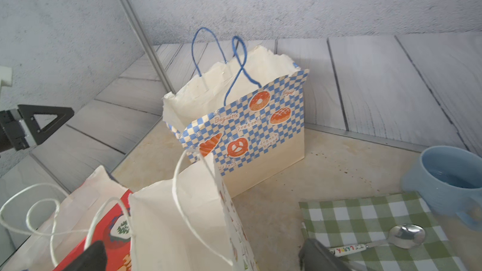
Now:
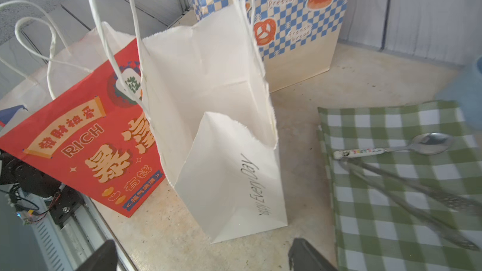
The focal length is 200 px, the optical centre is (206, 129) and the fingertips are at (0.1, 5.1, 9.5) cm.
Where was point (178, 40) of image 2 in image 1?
[163, 188]
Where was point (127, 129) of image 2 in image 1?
[122, 264]
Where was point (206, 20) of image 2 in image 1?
[184, 172]
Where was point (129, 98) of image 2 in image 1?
[123, 238]
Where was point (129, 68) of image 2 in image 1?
[122, 215]
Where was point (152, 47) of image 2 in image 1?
[142, 195]
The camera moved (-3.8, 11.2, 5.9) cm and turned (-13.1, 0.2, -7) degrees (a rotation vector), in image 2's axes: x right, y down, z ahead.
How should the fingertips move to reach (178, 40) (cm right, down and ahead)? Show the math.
In image 1: (163, 188)
Lens distortion: small, but non-square pixels can throw off triangulation
Depth ≈ 25.8 cm
Right of the camera ≈ -3.6 cm
Down from the camera ≈ -10.7 cm
From the fingertips = (right, down, depth) − fingertips = (-3.6, -10.7, 25.8) − (0.1, 5.1, 9.5) = (-3.7, -15.8, 16.3) cm
Between the fingers? no
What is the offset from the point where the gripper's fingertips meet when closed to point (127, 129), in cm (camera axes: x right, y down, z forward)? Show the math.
In image 1: (122, 264)
Lens distortion: small, but non-square pixels can throw off triangulation
Depth ≈ 31.6 cm
Right of the camera = (x − centre x) × depth ÷ focal length = (127 − 206) × 31.6 ÷ 200 = -12.5 cm
Down from the camera = (y − centre y) × depth ÷ focal length = (129 − 129) × 31.6 ÷ 200 = 0.0 cm
From the fingertips = (right, down, depth) − fingertips = (-12.5, 0.0, 31.6) − (0.1, 5.1, 9.5) = (-12.6, -5.1, 22.1) cm
Between the fingers? no
